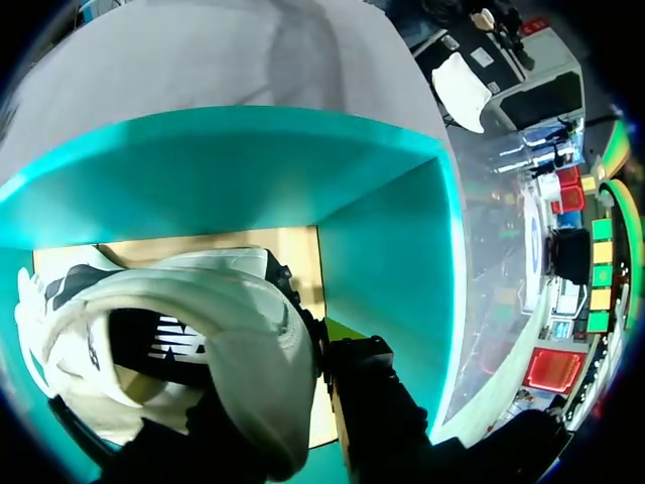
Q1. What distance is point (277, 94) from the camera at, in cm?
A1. 19.3 centimetres

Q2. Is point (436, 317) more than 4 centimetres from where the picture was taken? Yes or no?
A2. Yes

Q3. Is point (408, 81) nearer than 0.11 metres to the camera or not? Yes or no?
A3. No

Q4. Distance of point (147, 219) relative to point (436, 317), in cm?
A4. 15.3 centimetres

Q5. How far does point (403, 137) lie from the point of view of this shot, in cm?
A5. 6.2 centimetres

